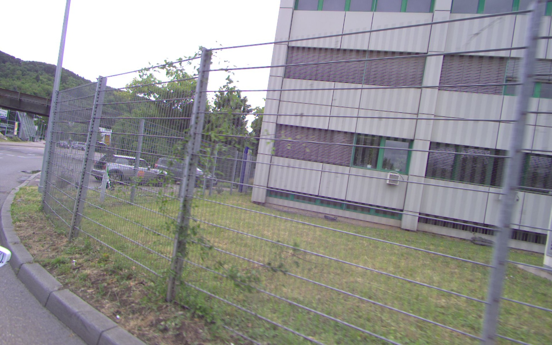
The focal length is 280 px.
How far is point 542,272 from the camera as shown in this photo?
254 inches

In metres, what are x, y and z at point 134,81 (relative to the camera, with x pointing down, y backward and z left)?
(-1.20, -3.57, 1.80)

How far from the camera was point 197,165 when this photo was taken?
9.25 ft

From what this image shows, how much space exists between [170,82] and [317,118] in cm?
191

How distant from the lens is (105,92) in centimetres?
413

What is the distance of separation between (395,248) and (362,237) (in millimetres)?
1334

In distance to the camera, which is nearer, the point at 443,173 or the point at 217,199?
the point at 217,199

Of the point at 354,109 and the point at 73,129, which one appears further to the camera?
the point at 73,129

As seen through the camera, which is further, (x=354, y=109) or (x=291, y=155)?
(x=291, y=155)

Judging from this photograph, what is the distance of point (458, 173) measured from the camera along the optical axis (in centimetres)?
1320

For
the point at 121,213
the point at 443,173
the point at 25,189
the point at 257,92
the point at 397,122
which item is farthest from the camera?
the point at 443,173

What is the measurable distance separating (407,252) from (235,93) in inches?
241

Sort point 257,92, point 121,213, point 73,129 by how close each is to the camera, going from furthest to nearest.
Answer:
point 121,213
point 73,129
point 257,92

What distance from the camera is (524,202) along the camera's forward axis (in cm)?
157

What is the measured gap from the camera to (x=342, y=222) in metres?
13.2

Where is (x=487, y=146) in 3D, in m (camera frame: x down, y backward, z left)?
(-1.47, -12.81, -9.50)

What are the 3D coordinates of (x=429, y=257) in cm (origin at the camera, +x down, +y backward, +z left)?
(177, -673, -362)

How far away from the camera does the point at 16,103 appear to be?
3176 cm

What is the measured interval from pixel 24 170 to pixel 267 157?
13.3 metres

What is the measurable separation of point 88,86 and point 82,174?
4.81 feet

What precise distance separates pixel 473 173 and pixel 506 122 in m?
14.1

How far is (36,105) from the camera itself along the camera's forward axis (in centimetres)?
3213

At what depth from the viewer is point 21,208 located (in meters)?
6.41
